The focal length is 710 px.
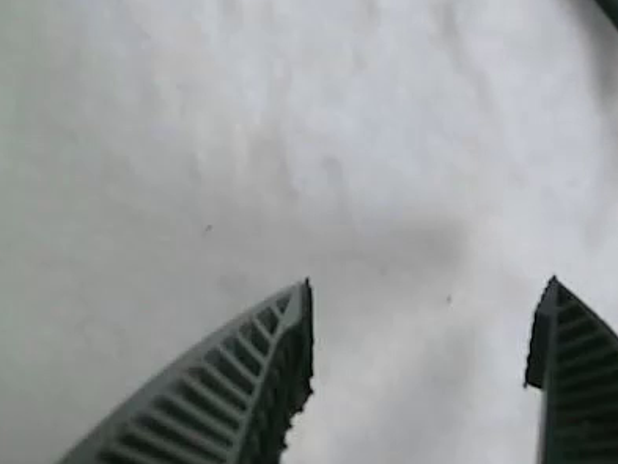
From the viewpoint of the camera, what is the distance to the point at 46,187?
160 mm

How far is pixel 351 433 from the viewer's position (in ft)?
0.504

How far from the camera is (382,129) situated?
0.456 feet

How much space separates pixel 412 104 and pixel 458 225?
0.026 m

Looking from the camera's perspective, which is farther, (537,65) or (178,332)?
(178,332)

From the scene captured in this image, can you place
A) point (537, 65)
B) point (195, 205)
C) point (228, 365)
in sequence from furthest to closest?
point (195, 205), point (537, 65), point (228, 365)

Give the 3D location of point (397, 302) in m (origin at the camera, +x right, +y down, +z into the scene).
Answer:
(0.018, 0.014, 0.146)

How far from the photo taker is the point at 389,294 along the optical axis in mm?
146

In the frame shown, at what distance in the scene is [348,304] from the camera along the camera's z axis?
0.148 meters

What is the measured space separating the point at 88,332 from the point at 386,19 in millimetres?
94

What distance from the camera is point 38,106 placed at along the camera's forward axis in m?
0.156

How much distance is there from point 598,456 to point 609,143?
0.215ft

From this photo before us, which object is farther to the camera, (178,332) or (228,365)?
(178,332)

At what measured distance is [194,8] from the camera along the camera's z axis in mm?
143

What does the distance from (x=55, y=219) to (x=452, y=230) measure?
86 mm

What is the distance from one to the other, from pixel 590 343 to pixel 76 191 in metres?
0.109

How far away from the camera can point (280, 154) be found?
14.5 centimetres

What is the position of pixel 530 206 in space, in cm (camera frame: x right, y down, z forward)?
(4.3, -0.5, 13.5)

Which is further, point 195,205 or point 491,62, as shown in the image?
point 195,205

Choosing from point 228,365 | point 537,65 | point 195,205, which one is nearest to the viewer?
point 228,365

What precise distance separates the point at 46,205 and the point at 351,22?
7.8 centimetres

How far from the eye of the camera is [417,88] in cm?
13.6

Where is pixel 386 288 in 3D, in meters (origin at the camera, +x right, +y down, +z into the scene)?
(0.016, 0.012, 0.145)
